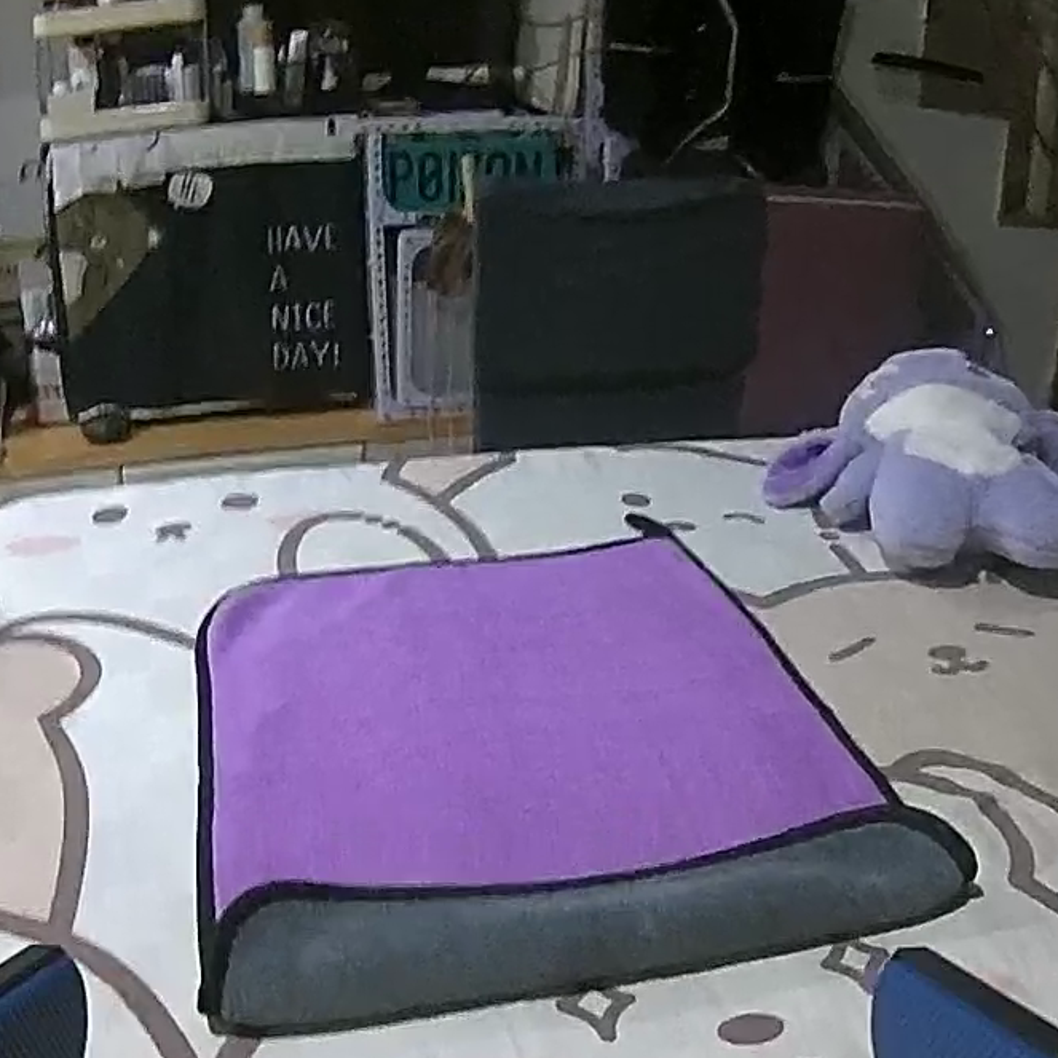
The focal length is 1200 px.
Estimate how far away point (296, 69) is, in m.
2.06
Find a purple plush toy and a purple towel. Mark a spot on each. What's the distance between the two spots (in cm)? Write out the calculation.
Purple plush toy: at (939, 455), depth ≈ 71.2 cm
Purple towel: at (583, 728), depth ≈ 56.2 cm
Offset in the image plane ≈ 29.5 cm
Depth offset = 71.2 - 56.2 = 15.0 cm
Total distance = √(offset in the image plane² + depth offset²) = √(29.5² + 15.0²) = 33.1 cm
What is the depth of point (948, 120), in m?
2.21
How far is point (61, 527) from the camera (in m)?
0.76
